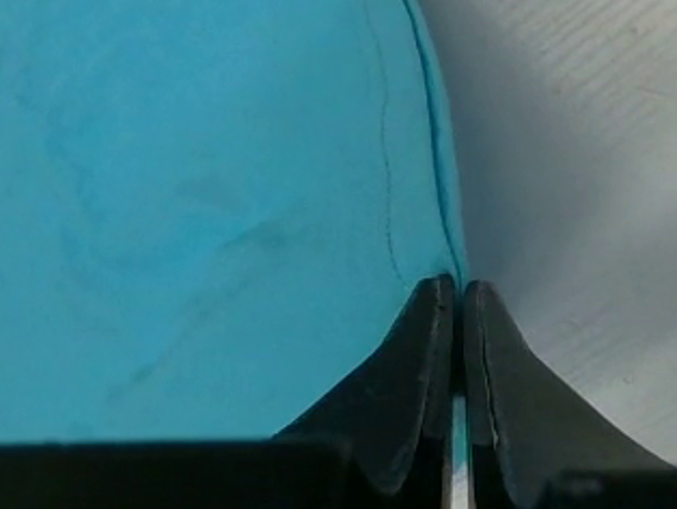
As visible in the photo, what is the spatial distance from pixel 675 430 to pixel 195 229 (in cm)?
17.3

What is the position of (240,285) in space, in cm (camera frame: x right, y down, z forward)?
(-3.3, 1.0, 30.1)

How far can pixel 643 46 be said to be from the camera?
23.1 cm

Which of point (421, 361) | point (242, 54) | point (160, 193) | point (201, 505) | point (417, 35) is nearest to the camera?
point (201, 505)

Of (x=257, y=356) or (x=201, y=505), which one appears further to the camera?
(x=257, y=356)

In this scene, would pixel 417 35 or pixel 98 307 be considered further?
pixel 98 307

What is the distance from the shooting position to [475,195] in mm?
262

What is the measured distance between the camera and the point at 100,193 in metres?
0.318

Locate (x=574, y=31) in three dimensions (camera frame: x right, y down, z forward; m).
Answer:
(0.069, -0.065, 0.239)

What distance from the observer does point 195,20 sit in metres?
0.289

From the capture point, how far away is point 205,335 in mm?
311

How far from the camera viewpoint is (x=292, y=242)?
289 millimetres

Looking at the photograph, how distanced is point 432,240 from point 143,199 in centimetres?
10.9

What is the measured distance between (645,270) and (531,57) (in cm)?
7.3

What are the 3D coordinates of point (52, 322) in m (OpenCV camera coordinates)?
(-0.106, 0.025, 0.339)

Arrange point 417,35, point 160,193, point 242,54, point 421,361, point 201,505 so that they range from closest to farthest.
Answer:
1. point 201,505
2. point 421,361
3. point 417,35
4. point 242,54
5. point 160,193

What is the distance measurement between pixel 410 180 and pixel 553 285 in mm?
55

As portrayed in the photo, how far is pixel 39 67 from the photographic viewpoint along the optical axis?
318mm

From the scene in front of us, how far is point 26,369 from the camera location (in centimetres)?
34.9

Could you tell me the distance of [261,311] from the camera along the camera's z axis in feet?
0.982

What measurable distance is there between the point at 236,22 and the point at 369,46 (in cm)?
4.8

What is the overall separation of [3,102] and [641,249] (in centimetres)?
23.4
